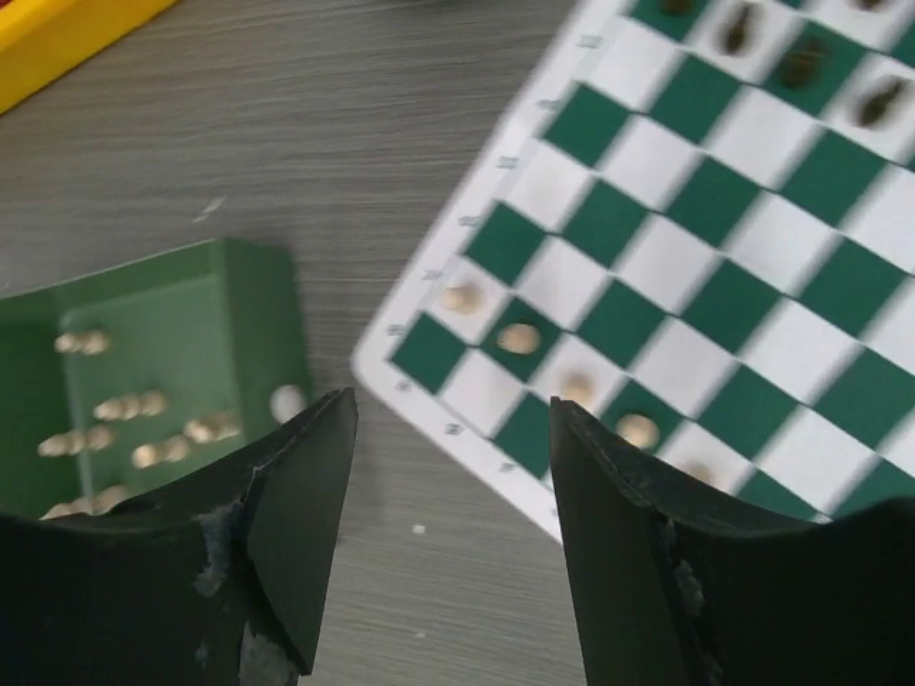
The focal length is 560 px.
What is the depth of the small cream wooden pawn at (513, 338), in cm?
30.0
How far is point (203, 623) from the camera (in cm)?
6.5
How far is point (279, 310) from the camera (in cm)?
31.9
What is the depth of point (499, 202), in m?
0.301
